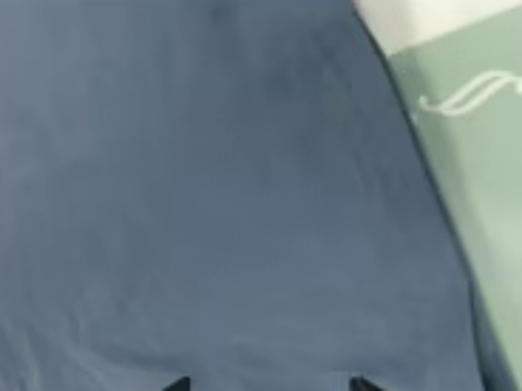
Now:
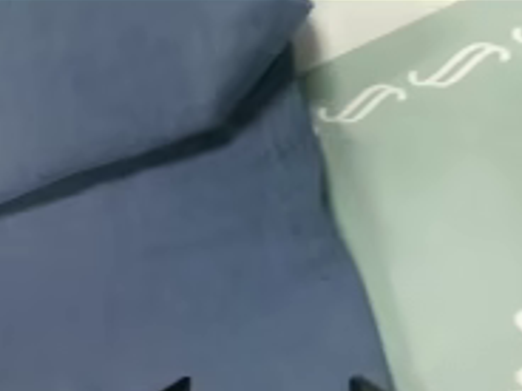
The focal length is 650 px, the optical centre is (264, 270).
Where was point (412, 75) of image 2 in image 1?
out of view
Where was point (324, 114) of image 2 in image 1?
[425, 103]
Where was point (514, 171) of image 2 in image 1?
out of view
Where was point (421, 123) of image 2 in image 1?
out of view
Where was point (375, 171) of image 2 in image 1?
[482, 175]
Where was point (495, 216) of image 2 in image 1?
out of view
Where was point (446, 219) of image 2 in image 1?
out of view
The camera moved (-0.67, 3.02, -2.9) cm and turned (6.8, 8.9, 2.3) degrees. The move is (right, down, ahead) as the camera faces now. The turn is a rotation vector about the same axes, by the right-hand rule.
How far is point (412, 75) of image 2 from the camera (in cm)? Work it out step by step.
Match in image 1: out of view, so can't triangulate
Estimated depth ≈ 23.0 cm
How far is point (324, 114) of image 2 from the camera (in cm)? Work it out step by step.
Match in image 1: (425, 103)
Lens distortion: small
With the camera's turn undone = (425, 103) rotated by (-6.8, -8.9, -2.3) degrees = (314, 182)
Shift in y = 182 - 114 = 68 px
Pixels from centre = 182 - 270 = -88 px
Depth = (focal length · move down - pixels from centre · move ahead) / shift = (650 · 3.02 - (-88) · (-2.9)) / 68 = (1963 - 255.2) / 68 = 1707.8 / 68 = 25.1 cm
